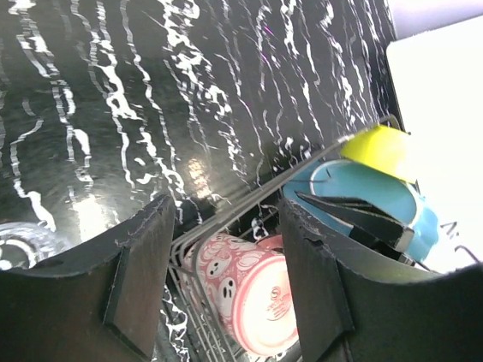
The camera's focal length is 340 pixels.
Operator: Does a 20cm opening suffice to grasp the yellow-green bowl at pixel (384,148) across its width? Return a boolean.
Robot: true
Operator: distance the yellow-green bowl at pixel (384,148) and the pink mug at pixel (243,275)
(Unit: centimeters)
Robot: roughly 28.8cm
Operator: From where this photo was taken, how far away is the yellow-green bowl at pixel (384,148)? (Unit: centimeters)
Robot: roughly 46.1cm
